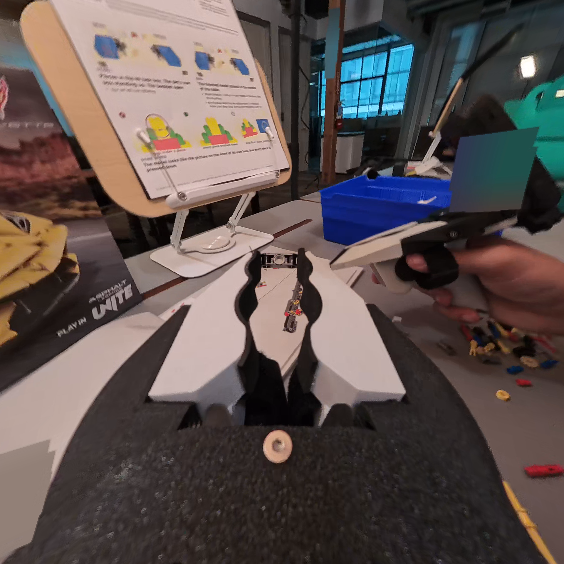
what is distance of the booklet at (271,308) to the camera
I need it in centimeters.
31.7
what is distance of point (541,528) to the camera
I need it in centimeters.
13.9
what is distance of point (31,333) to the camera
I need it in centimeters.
24.3
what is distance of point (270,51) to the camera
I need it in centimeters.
416.7
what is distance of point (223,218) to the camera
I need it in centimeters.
287.2
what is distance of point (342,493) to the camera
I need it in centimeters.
4.3
